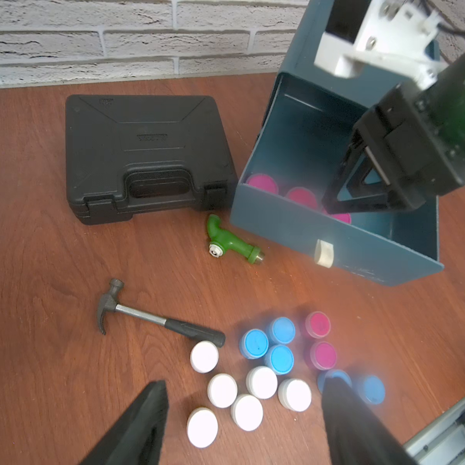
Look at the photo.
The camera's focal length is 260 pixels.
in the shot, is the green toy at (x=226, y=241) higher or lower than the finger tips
The green toy at (x=226, y=241) is higher in the shot.
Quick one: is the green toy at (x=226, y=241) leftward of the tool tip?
Yes
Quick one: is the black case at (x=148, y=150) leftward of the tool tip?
Yes
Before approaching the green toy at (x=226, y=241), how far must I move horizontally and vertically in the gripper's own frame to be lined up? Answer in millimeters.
The in-plane displacement from the gripper axis to the green toy at (x=226, y=241) amounts to 32 mm left and 93 mm down.
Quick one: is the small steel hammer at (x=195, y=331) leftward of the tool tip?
Yes
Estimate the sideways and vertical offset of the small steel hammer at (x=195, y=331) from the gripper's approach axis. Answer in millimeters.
Move the gripper 70 mm left and 171 mm down.
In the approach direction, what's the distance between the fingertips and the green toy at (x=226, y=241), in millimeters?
291 mm ahead.
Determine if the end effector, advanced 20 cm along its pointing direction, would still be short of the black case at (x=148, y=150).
Yes
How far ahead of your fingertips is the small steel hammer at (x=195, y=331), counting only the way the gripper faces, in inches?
Around 7.7 in forward.
